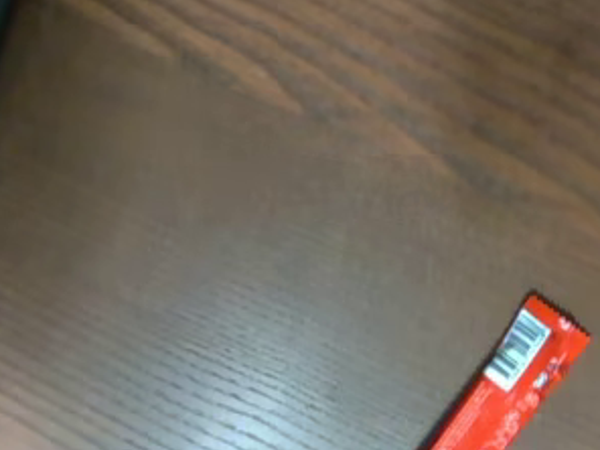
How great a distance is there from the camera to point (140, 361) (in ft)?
1.005

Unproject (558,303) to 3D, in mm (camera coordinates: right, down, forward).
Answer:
(113, 34, 274)

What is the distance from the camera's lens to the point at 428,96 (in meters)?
0.285

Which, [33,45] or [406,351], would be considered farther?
[33,45]

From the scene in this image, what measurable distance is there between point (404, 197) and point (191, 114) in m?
0.100

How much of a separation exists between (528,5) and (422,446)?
0.655 ft

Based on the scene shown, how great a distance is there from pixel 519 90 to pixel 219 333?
17.0cm

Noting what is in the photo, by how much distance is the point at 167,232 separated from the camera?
0.305 meters

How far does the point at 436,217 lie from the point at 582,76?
0.089m

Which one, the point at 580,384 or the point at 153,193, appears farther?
the point at 153,193

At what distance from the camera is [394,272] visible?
287mm

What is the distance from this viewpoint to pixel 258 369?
297 mm

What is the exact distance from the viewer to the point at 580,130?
273mm

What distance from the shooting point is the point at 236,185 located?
299mm

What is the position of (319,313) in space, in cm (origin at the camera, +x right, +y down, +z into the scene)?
(0.9, 3.9, 29.2)

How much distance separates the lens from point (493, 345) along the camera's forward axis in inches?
10.95

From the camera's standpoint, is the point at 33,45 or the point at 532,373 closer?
the point at 532,373

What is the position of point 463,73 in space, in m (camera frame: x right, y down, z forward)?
(0.071, -0.066, 0.283)

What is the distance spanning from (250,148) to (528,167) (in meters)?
0.122

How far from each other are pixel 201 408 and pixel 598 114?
0.717 feet

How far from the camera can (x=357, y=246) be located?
29.0 centimetres
